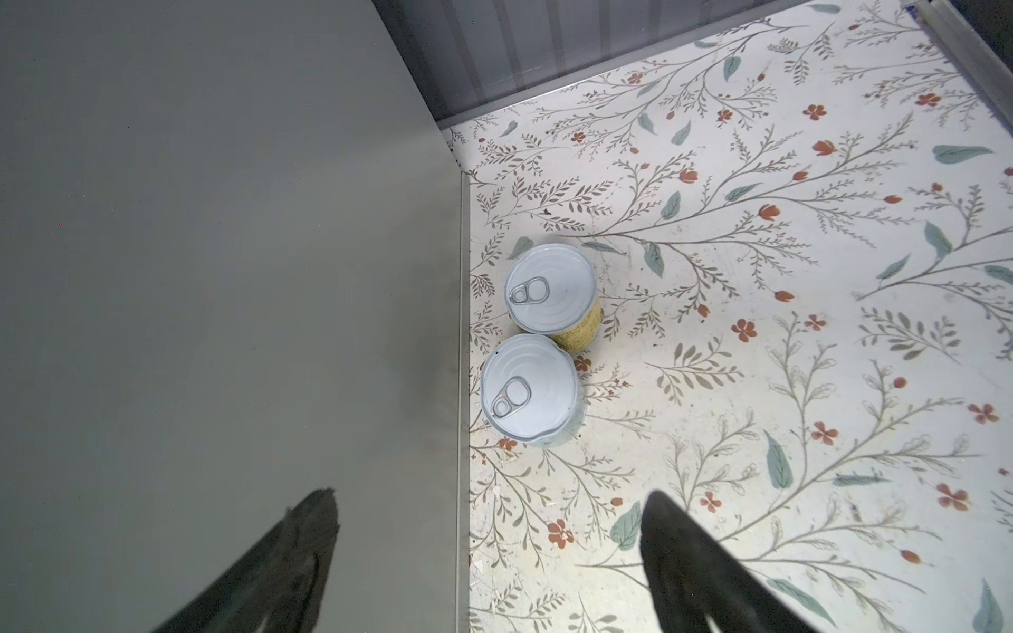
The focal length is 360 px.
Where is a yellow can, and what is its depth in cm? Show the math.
Position in the image: (550, 288)
Opposite edges: (536, 333), (579, 251)
Apparent span = √((579 − 536)² + (333 − 251)²) = 93 px
Actual span ≈ 7.2 cm
Depth = focal length × actual span / apparent span = 360 × 7.2 / 93 = 27.9 cm
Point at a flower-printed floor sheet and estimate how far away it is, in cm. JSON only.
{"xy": [768, 275], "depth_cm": 28.9}
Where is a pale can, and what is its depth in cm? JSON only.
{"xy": [531, 386], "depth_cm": 26.2}
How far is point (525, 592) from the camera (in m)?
0.267
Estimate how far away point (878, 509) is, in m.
0.221
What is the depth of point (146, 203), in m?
0.110
